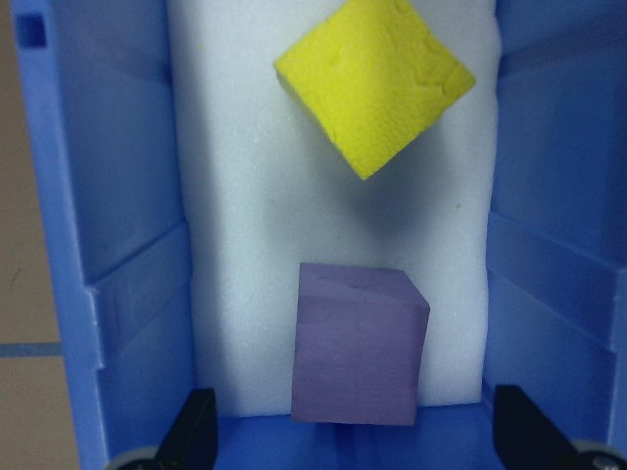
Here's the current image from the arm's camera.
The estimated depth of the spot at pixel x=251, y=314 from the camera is 24.3cm.
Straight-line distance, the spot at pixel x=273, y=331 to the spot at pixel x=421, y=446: 9.6cm.
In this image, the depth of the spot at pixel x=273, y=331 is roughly 24.6cm.
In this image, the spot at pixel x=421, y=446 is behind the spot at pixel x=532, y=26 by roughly 3.6cm.
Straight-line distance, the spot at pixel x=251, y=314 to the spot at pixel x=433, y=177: 11.9cm.
